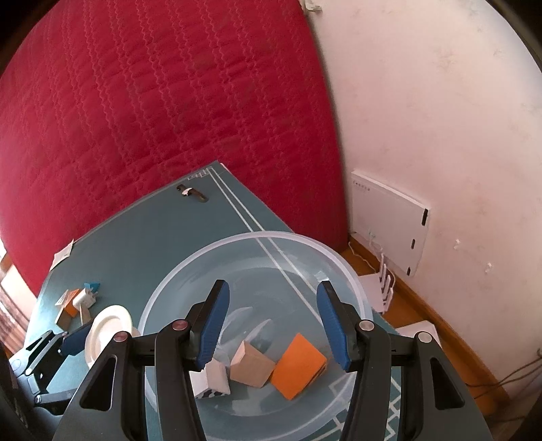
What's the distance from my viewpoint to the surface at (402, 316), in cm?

About 77.0cm.

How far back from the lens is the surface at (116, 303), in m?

Close to 0.256m.

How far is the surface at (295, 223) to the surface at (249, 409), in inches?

That's roughly 32.2in.

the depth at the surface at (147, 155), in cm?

Estimated at 56.9cm.

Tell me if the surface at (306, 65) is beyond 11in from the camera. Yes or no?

yes

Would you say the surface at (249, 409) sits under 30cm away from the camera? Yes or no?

yes

